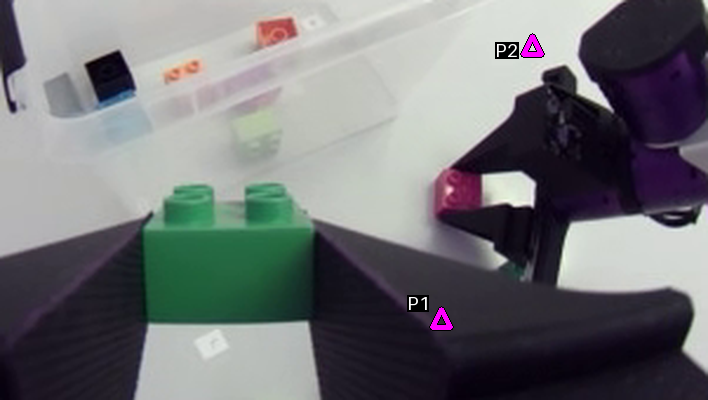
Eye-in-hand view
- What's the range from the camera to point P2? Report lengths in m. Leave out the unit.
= 0.492
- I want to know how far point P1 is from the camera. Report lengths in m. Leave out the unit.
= 0.055
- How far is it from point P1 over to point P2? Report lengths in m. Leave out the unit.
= 0.495
